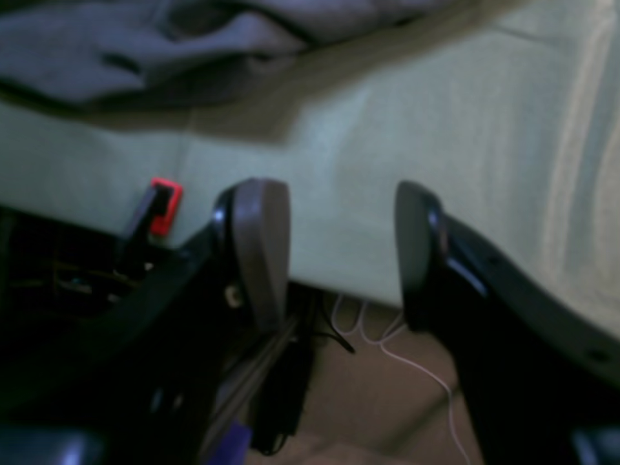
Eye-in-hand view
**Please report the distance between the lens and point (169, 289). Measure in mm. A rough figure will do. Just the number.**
74

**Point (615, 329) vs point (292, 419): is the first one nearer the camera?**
yes

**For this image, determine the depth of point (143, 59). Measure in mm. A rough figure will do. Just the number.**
235

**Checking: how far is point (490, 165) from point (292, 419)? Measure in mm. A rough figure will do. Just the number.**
874

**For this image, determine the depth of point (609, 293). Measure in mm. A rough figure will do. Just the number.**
193

